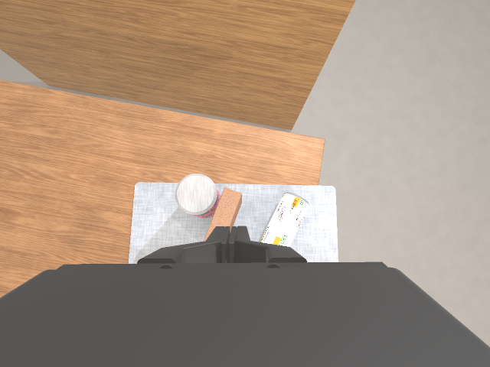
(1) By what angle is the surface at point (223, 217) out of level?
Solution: 0 deg
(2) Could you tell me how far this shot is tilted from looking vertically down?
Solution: 10 deg
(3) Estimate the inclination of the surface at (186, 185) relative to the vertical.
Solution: 90 deg
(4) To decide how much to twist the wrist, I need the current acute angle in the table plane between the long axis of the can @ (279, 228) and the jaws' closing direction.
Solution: 62 deg
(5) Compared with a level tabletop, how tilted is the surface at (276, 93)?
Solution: 90 deg
